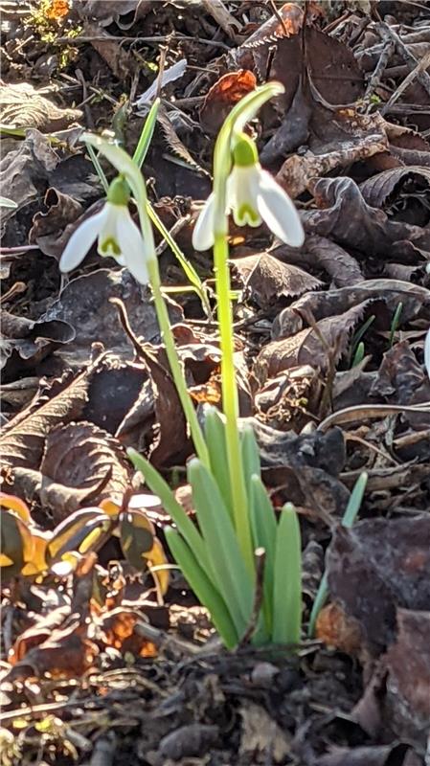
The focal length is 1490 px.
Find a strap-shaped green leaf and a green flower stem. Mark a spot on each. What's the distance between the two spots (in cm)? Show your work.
Strap-shaped green leaf: at (287, 579), depth ≈ 35.4 cm
Green flower stem: at (231, 400), depth ≈ 35.2 cm
Offset in the image plane ≈ 4.5 cm
Depth offset = 35.4 − 35.2 = 0.2 cm
Distance = √(offset in the image plane² + depth offset²) = √(4.5² + 0.2²) = 4.5 cm
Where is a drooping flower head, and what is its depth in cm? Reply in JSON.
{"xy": [246, 187], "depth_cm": 33.8}
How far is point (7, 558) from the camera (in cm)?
37.6
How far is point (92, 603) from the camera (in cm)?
38.7
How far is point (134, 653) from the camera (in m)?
0.382
